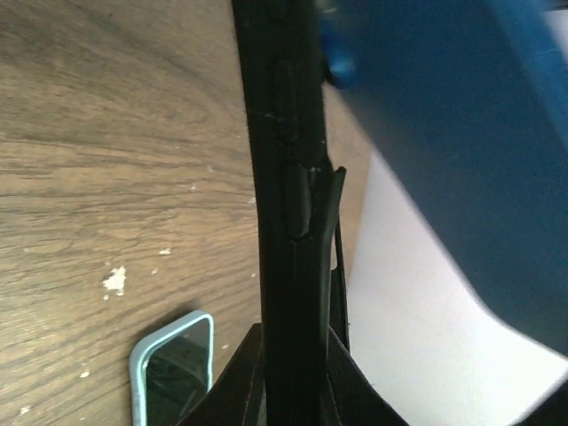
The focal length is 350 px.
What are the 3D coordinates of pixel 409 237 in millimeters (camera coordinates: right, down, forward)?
(274, 48, 779)

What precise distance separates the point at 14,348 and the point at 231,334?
8.31 inches

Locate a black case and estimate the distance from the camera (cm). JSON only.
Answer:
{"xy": [288, 223], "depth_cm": 5.4}

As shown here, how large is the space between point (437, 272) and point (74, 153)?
0.742 meters

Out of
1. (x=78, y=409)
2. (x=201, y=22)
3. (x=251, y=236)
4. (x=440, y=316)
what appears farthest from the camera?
(x=440, y=316)

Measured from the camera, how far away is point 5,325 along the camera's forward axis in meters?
0.167

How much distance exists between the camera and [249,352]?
0.072m

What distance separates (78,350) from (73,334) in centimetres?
1.2

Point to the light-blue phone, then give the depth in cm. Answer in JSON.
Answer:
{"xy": [172, 373], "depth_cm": 26.6}

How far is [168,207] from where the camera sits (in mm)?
249

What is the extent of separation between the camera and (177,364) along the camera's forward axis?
26.8 cm

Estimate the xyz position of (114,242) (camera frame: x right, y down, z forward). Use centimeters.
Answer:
(-10.7, 1.6, 21.4)

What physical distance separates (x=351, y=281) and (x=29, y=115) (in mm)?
761

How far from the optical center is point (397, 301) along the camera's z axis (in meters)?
0.799

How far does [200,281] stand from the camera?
29.8cm

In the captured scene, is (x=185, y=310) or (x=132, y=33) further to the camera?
(x=185, y=310)

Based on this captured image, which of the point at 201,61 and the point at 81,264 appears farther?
the point at 201,61

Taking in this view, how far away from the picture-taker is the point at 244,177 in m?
0.331

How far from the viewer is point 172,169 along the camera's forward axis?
247mm
